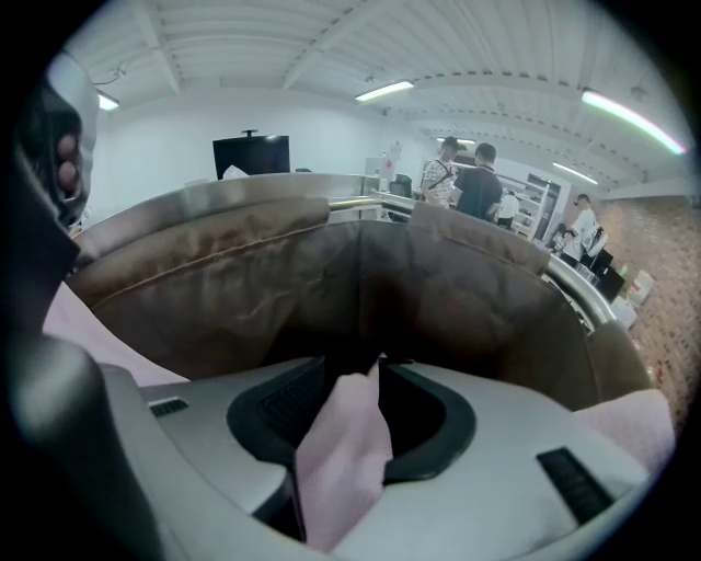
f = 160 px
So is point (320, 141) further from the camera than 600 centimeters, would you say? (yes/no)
no

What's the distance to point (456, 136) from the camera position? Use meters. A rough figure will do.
3.10 meters

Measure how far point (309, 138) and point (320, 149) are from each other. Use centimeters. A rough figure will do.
32 centimeters

